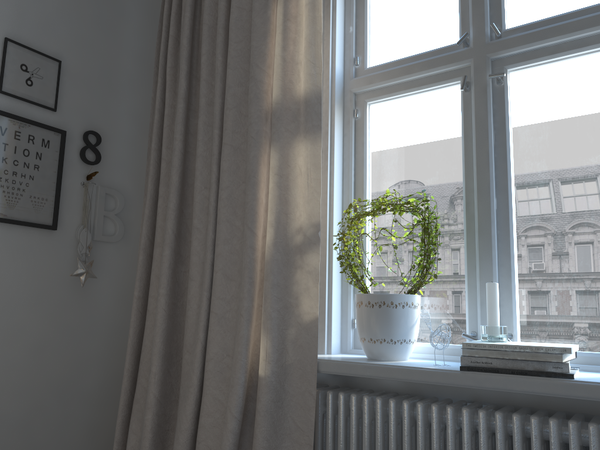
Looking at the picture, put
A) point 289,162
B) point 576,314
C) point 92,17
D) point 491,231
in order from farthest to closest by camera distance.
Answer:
point 92,17, point 289,162, point 491,231, point 576,314

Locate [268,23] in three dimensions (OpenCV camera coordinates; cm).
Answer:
(-12, -77, 188)

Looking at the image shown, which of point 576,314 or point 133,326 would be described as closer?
point 576,314

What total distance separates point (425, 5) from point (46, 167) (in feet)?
5.25

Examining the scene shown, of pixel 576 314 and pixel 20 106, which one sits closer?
pixel 576 314

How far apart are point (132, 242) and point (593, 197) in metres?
1.86

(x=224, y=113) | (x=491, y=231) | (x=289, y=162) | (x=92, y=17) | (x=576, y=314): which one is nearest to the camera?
(x=576, y=314)

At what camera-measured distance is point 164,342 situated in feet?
6.19

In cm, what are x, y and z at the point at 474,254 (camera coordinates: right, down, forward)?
(57, 6, 169)

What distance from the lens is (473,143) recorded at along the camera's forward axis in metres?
1.73

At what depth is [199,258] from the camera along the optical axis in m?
1.92

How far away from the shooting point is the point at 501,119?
1702 millimetres

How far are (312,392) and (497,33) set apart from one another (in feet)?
4.30

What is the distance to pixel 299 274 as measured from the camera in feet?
5.57

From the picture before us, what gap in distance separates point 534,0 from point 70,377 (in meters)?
2.21

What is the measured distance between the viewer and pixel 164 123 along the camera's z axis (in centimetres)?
214

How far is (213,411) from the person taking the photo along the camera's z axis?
1.74 metres

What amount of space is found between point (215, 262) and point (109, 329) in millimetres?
753

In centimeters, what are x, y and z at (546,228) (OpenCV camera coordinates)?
(76, -2, 160)

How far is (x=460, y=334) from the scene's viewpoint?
5.61ft

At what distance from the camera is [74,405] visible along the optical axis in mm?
2114

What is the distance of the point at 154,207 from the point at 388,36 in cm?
115

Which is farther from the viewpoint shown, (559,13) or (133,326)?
(133,326)
